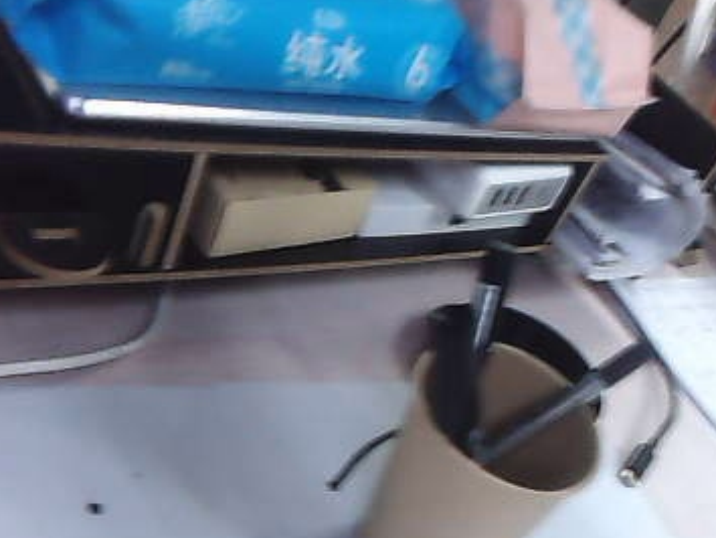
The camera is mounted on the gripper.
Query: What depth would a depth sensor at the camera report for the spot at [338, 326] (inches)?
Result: 18.8 in
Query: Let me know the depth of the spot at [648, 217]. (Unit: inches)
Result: 21.1 in
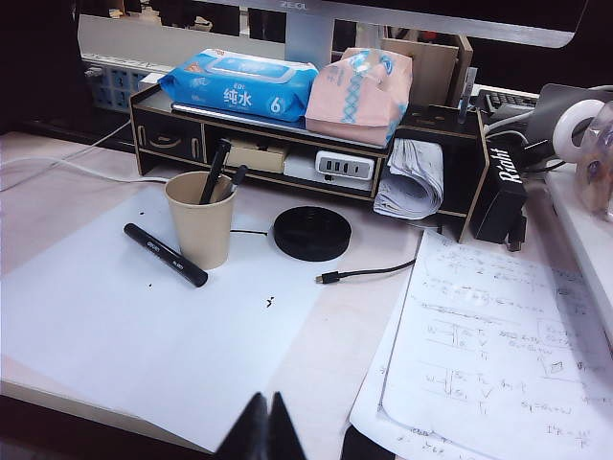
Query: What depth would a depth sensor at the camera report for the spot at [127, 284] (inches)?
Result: 18.4 in
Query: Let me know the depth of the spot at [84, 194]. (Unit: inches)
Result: 23.8 in
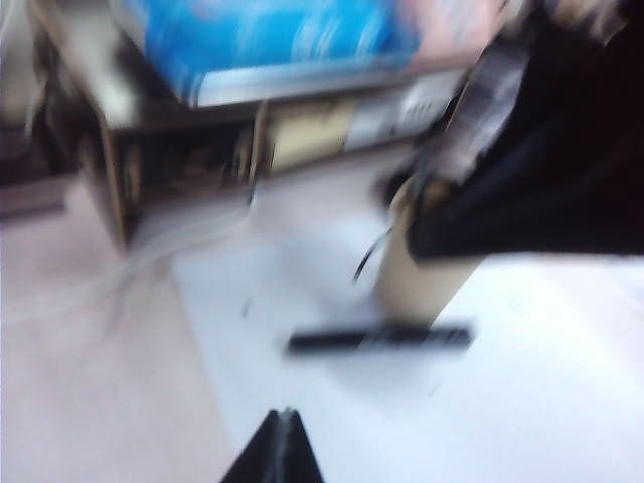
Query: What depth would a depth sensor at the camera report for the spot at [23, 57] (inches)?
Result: 16.9 in
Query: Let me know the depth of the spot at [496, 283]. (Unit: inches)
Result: 16.3 in
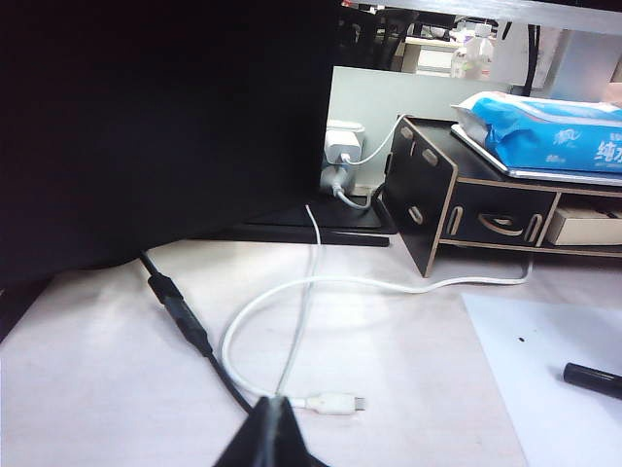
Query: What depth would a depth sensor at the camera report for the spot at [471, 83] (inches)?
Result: 23.2 in
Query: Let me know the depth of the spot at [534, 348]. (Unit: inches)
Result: 14.7 in
